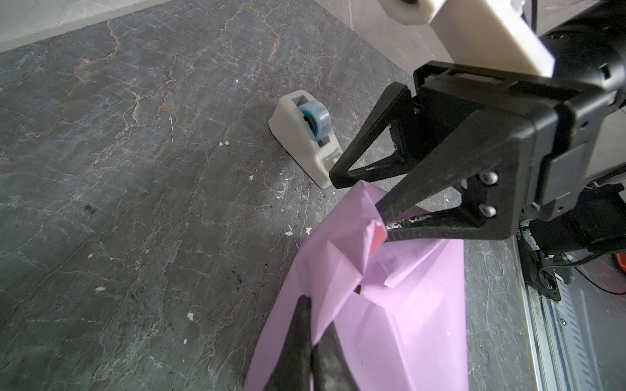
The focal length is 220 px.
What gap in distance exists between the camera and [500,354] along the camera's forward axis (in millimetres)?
285

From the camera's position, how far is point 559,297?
37.3 centimetres

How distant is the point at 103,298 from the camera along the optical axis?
166mm

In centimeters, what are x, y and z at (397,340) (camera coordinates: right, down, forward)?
(3.7, 6.2, 9.4)

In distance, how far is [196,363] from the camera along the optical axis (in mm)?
170

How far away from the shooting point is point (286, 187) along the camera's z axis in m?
0.272

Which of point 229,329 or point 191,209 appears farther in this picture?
point 191,209

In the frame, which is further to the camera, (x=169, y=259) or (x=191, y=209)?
(x=191, y=209)

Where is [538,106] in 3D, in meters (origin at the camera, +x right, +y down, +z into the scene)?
(0.085, -0.028, 0.082)

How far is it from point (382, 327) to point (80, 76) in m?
0.354

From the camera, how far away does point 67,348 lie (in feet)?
0.489

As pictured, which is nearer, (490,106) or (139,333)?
(490,106)

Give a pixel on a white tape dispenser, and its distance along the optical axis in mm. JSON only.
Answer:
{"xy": [305, 135], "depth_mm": 267}

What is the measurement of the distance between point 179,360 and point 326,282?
166 mm

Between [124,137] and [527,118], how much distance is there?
1.012 feet

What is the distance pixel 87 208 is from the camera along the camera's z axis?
18.6 cm

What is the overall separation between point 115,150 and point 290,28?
1.226 ft

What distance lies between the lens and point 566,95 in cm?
8.4
